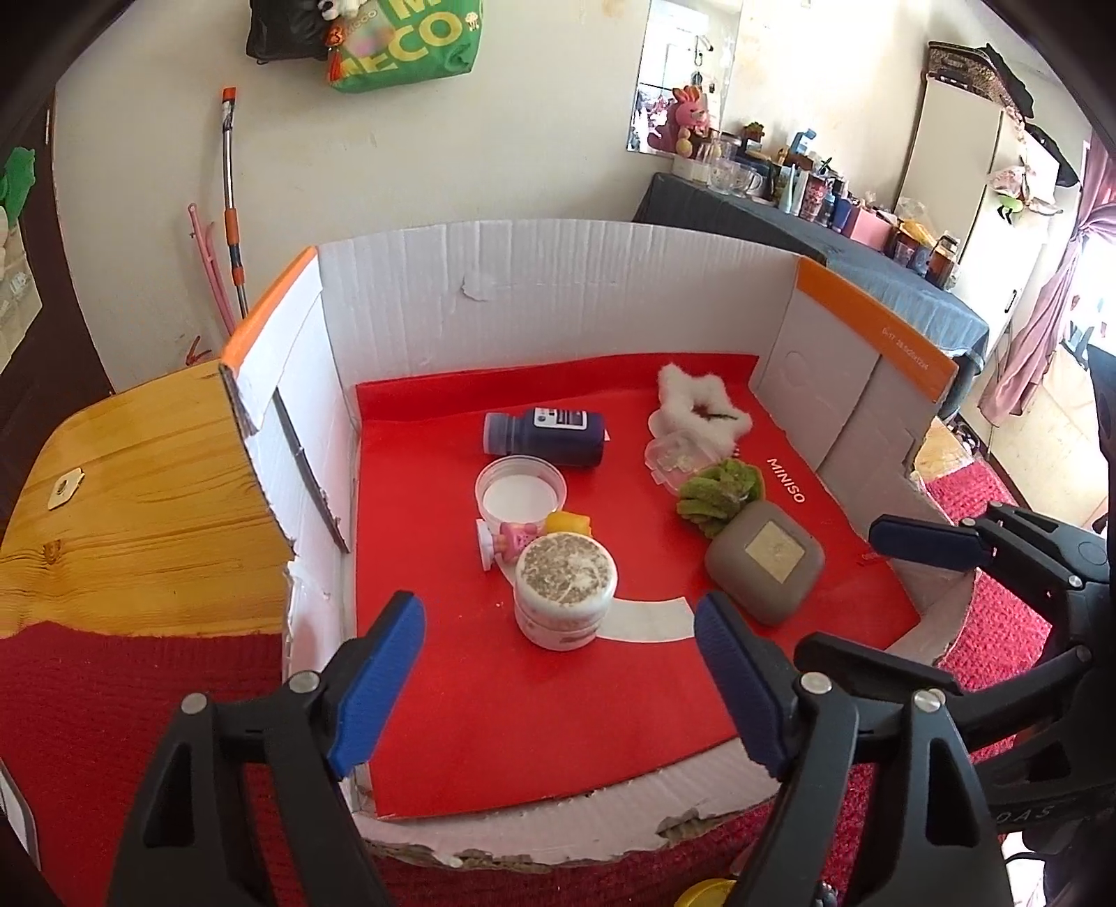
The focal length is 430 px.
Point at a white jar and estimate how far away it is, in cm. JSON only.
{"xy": [563, 574], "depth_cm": 14.1}
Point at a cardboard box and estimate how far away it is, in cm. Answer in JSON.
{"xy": [854, 385], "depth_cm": 19.7}
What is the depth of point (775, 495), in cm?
21.8
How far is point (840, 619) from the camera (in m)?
0.161
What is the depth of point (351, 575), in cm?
16.6
